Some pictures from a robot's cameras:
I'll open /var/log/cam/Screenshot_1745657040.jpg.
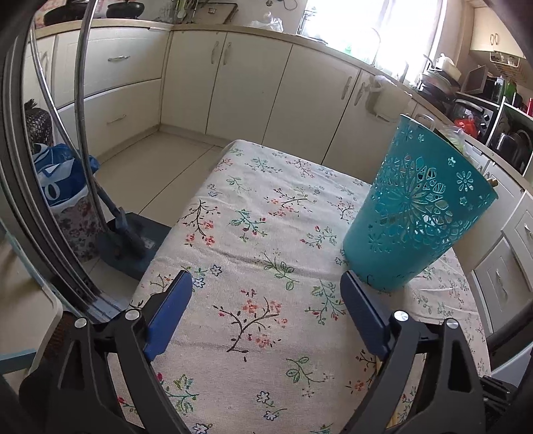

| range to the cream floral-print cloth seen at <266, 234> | 21 cm |
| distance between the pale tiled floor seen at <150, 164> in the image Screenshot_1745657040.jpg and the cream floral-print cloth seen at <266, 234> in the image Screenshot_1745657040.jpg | 102 cm |
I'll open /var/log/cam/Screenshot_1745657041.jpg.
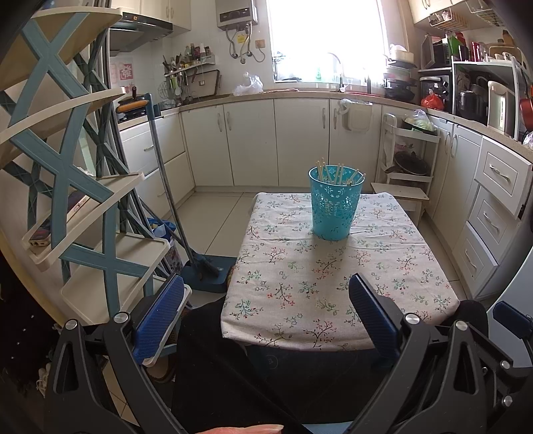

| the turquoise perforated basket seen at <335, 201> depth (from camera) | 43 cm |
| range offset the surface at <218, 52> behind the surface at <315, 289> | 107 cm |
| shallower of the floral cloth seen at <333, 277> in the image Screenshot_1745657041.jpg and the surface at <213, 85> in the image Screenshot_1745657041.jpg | the floral cloth seen at <333, 277> in the image Screenshot_1745657041.jpg |
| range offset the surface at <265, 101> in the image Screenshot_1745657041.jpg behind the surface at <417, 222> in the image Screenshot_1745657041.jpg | 20 cm |
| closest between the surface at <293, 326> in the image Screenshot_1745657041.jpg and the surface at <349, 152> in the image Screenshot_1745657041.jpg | the surface at <293, 326> in the image Screenshot_1745657041.jpg |
